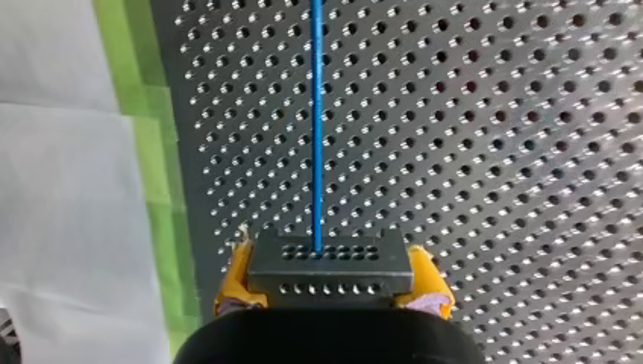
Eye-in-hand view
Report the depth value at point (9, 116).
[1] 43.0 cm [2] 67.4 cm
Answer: [1] 43.0 cm
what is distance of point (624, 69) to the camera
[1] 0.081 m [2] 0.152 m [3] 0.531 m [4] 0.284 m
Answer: [4] 0.284 m
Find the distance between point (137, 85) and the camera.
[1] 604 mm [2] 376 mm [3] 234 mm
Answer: [2] 376 mm
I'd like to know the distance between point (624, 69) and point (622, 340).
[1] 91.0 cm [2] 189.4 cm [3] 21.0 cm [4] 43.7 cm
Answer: [3] 21.0 cm
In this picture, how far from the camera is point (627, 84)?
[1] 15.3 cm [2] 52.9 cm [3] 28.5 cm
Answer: [3] 28.5 cm
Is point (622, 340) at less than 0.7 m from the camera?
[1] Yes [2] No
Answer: [1] Yes
